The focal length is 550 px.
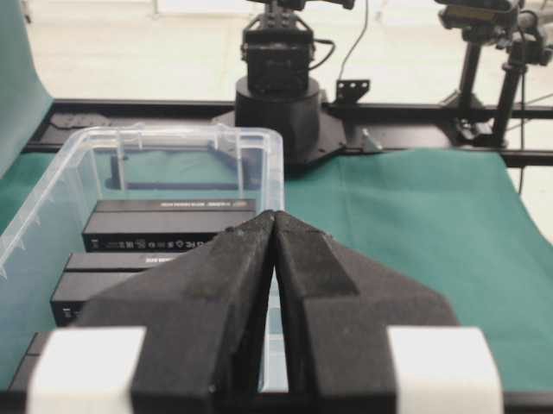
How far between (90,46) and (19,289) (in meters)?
2.719

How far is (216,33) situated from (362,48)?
813 millimetres

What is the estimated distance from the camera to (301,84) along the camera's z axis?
28.49 inches

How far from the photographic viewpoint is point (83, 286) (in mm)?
386

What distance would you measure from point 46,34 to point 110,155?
9.333 ft

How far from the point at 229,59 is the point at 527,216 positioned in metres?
2.229

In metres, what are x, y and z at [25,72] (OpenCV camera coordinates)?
(-0.353, -0.193, 0.802)

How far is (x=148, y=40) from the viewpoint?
2919mm

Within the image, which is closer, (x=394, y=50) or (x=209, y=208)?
(x=209, y=208)

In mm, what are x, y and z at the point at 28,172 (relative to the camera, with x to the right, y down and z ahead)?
(-312, -40, 716)

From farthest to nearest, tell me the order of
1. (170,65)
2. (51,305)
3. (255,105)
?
(170,65), (255,105), (51,305)

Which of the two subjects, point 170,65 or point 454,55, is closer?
point 170,65

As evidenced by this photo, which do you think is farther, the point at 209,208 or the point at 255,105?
the point at 255,105

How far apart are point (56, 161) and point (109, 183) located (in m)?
0.071

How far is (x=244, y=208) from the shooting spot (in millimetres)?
473

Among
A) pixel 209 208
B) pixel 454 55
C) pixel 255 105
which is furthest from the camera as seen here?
pixel 454 55

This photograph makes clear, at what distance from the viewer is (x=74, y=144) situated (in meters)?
0.467

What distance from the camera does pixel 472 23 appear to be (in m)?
0.547

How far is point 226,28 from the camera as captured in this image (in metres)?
3.138

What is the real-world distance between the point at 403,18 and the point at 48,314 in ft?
11.600

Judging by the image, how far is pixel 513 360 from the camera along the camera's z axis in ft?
1.522

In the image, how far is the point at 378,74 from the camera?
2.688m

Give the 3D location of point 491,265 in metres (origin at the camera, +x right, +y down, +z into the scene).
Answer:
(0.234, 0.064, 0.571)
